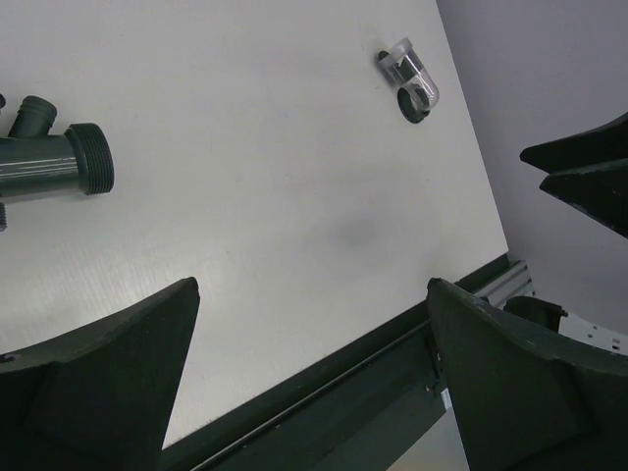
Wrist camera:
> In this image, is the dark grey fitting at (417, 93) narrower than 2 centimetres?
no
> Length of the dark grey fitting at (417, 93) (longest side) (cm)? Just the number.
12.4
